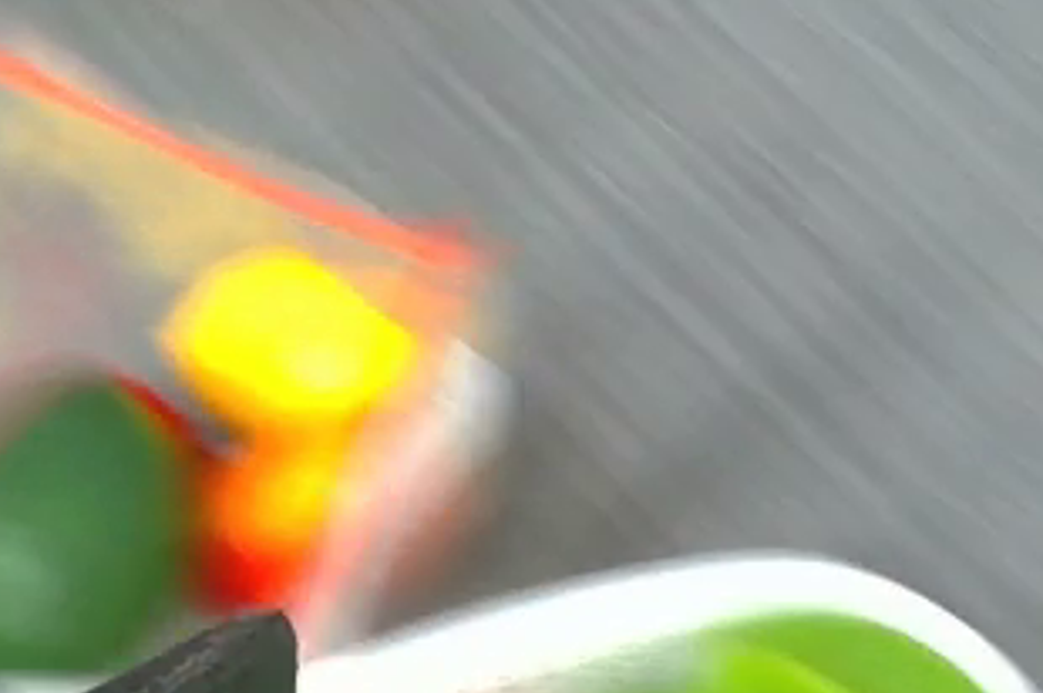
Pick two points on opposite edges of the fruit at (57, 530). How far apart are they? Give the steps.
True size ≈ 7.6 cm
Endpoints: (57, 385), (57, 671)
Apparent size = 671 - 385 = 286 px
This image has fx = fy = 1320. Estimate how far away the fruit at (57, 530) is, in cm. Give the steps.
Distance from the camera = focal length · true size / apparent size = 1320 · 7.6 / 286 = 35.1 cm
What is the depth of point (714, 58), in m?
0.477
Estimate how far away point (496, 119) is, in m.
0.475
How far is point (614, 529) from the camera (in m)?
0.436
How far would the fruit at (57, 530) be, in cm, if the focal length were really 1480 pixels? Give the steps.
Distance from the camera = focal length · true size / apparent size = 1480 · 7.6 / 286 = 39.3 cm
